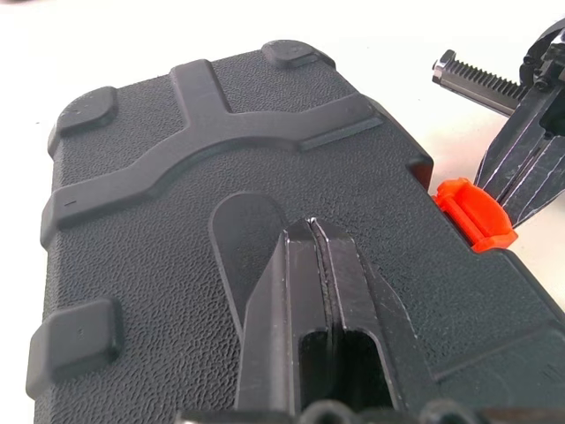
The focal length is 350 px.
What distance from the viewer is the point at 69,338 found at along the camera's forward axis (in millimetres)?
97

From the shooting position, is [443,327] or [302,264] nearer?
[302,264]

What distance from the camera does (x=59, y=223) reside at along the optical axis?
0.123 m

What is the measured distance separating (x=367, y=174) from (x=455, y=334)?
0.060 metres

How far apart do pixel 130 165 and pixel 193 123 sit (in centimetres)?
3.3

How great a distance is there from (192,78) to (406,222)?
0.126 m

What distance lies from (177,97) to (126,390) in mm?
130

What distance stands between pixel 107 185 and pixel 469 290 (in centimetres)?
12.9

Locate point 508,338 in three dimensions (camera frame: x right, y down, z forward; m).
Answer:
(0.061, 0.034, 0.093)

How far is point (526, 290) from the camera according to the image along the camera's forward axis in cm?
10.1

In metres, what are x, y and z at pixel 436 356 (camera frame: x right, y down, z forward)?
(0.041, 0.038, 0.092)

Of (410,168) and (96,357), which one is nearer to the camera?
(96,357)

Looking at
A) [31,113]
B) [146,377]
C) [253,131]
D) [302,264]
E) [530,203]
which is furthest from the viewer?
[31,113]

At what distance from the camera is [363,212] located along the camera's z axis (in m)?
0.119

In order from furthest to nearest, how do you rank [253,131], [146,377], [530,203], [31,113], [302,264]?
[31,113] > [253,131] > [530,203] > [146,377] > [302,264]

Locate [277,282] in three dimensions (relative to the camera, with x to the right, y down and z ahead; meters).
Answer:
(-0.001, 0.014, 0.069)

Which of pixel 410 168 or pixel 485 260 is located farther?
pixel 410 168

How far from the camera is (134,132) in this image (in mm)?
158

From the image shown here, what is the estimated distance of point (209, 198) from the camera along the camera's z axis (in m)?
0.126

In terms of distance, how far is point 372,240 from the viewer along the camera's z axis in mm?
113

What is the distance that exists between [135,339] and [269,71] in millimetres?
138

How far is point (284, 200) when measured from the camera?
0.123 meters

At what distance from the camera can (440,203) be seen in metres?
0.127
